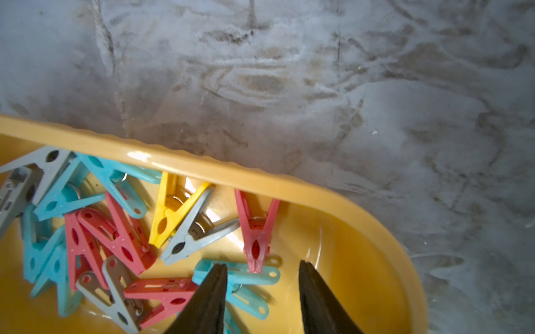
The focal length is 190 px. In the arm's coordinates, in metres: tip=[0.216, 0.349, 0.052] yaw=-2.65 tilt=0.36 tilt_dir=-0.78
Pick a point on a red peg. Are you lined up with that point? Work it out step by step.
Red peg: at (119, 233)
Going straight down, the gripper lands at: (268, 251)
Error right in the picture ≈ -0.096 m
Error up in the picture ≈ 0.006 m
Picture right, in the arm's axes = (cos(yaw), sin(yaw)) = (cos(-2.65), sin(-2.65)) = (-0.882, -0.472)
Picture up, in the arm's axes = (-sin(yaw), cos(yaw)) = (0.472, -0.882)
Move = error right · picture right + error up · picture up = -0.096 · (-0.882, -0.472) + 0.006 · (0.472, -0.882) = (0.088, 0.040) m
Goal = tip + move = (0.216, 0.349) + (0.088, 0.040) = (0.304, 0.389) m
Distance to move = √(0.088² + 0.040²) = 0.097 m
Lined up (within 0.02 m)? 0.097 ≥ 0.02, so no
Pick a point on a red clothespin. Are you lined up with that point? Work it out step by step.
Red clothespin: at (173, 291)
Going straight down, the gripper lands at: (268, 251)
Error right in the picture ≈ -0.064 m
Error up in the picture ≈ -0.034 m
Picture right, in the arm's axes = (cos(yaw), sin(yaw)) = (cos(-2.65), sin(-2.65)) = (-0.882, -0.472)
Picture up, in the arm's axes = (-sin(yaw), cos(yaw)) = (0.472, -0.882)
Move = error right · picture right + error up · picture up = -0.064 · (-0.882, -0.472) + (-0.034) · (0.472, -0.882) = (0.040, 0.060) m
Goal = tip + move = (0.216, 0.349) + (0.040, 0.060) = (0.256, 0.409) m
Distance to move = √(0.040² + 0.060²) = 0.072 m
Lined up (within 0.02 m)? 0.072 ≥ 0.02, so no
